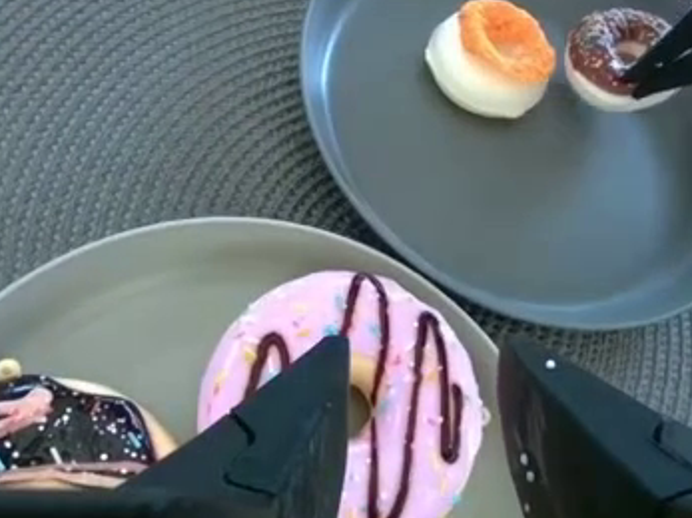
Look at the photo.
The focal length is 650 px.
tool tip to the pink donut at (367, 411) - 88 mm
